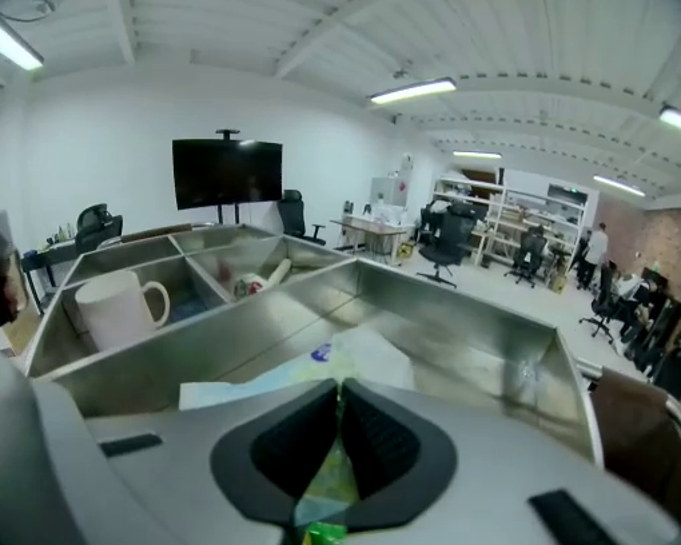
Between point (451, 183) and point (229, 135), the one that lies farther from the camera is point (451, 183).
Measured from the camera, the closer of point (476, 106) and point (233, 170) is point (233, 170).
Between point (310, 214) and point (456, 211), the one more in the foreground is point (456, 211).
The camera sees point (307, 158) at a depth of 3.07 meters.
